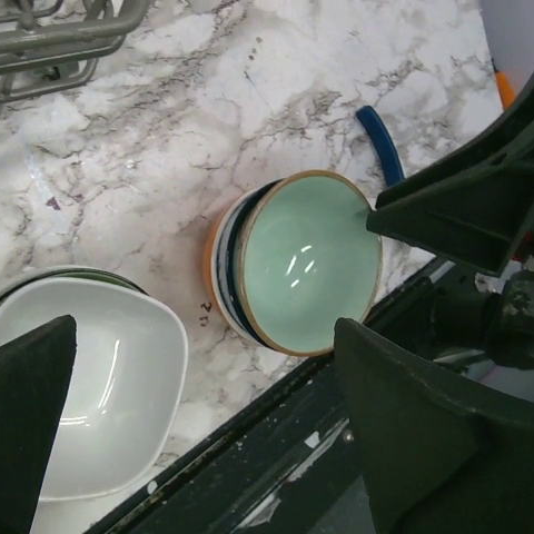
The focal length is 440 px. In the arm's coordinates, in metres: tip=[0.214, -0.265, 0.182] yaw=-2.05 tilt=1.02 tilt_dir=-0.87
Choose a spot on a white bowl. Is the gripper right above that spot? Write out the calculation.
White bowl: pixel (132, 342)
Where the gripper would land: (120, 314)
Offset right in the picture ≈ 0.011 m
Offset up in the picture ≈ -0.016 m
Picture right, in the arm's axes = (cos(yaw), sin(yaw)) = (cos(-2.05), sin(-2.05)) = (-0.461, -0.887)
Picture up, in the arm's axes = (-sin(yaw), cos(yaw)) = (0.887, -0.461)
Move = offset right × picture right + offset up × picture up = 0.011 × (-0.461, -0.887) + (-0.016) × (0.887, -0.461) = (-0.019, -0.002) m
New position = tip + move = (0.214, -0.265) + (-0.019, -0.002) = (0.195, -0.267) m
Distance to move = √((-0.019)² + (-0.002)²) = 0.019 m
Lined up (within 0.02 m)? 0.019 < 0.02, so yes
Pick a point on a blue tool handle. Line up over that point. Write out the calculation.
Blue tool handle: pixel (367, 116)
Where the gripper would land: (120, 314)
Offset right in the picture ≈ 0.270 m
Offset up in the picture ≈ 0.182 m
Picture right, in the arm's axes = (cos(yaw), sin(yaw)) = (cos(-2.05), sin(-2.05)) = (-0.461, -0.887)
Picture up, in the arm's axes = (-sin(yaw), cos(yaw)) = (0.887, -0.461)
Move = offset right × picture right + offset up × picture up = 0.270 × (-0.461, -0.887) + 0.182 × (0.887, -0.461) = (0.037, -0.323) m
New position = tip + move = (0.214, -0.265) + (0.037, -0.323) = (0.251, -0.588) m
Distance to move = √(0.037² + (-0.323)²) = 0.325 m
Lined up before moving (within 0.02 m)? 0.325 ≥ 0.02, so no
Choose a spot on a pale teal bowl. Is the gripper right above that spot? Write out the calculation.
Pale teal bowl: pixel (307, 266)
Where the gripper would land: (120, 314)
Offset right in the picture ≈ 0.153 m
Offset up in the picture ≈ 0.029 m
Picture right, in the arm's axes = (cos(yaw), sin(yaw)) = (cos(-2.05), sin(-2.05)) = (-0.461, -0.887)
Picture up, in the arm's axes = (-sin(yaw), cos(yaw)) = (0.887, -0.461)
Move = offset right × picture right + offset up × picture up = 0.153 × (-0.461, -0.887) + 0.029 × (0.887, -0.461) = (-0.045, -0.149) m
New position = tip + move = (0.214, -0.265) + (-0.045, -0.149) = (0.169, -0.414) m
Distance to move = √((-0.045)² + (-0.149)²) = 0.156 m
Lined up (within 0.02 m)? 0.156 ≥ 0.02, so no
